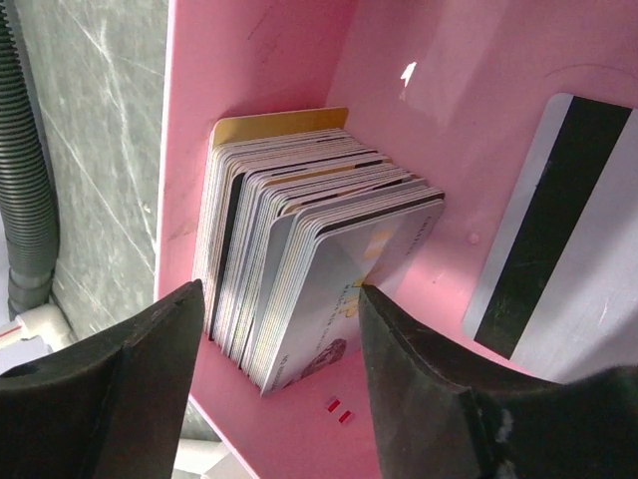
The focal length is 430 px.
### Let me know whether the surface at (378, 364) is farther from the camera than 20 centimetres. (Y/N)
N

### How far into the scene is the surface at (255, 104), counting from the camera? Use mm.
About 139 millimetres from the camera.

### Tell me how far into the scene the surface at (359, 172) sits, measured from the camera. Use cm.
It's roughly 14.3 centimetres from the lens.

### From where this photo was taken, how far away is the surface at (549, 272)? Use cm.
Its depth is about 13.7 centimetres.

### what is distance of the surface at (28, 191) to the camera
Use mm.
About 380 millimetres from the camera.

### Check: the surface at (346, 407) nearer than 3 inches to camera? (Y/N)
N

